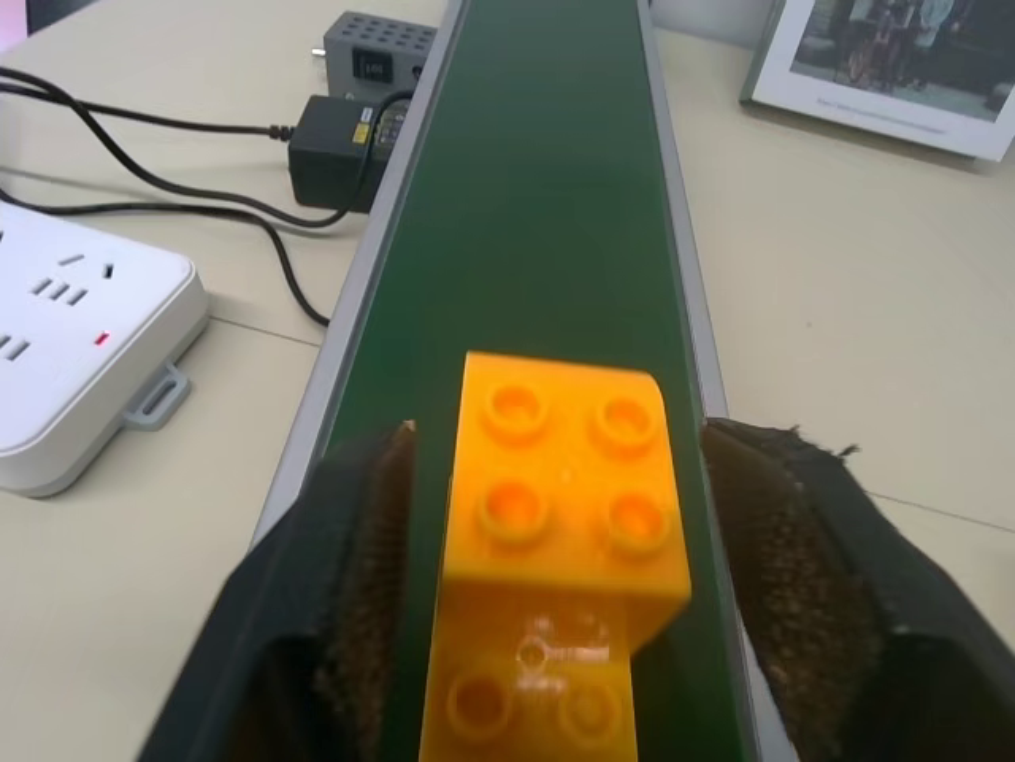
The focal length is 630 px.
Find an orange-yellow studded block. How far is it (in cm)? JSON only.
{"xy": [563, 508], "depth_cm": 9.1}
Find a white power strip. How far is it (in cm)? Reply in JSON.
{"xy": [64, 365], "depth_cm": 18.2}
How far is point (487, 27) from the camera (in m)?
0.272
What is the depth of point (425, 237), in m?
0.174
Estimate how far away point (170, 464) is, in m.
0.197
